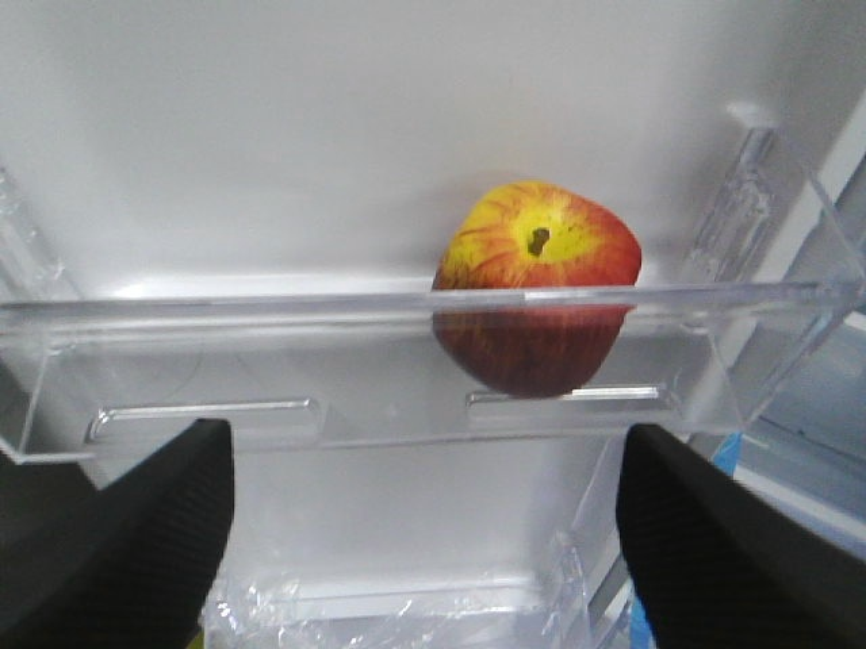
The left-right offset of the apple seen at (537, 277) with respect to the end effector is three centimetres right.
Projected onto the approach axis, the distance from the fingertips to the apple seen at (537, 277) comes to nine centimetres.
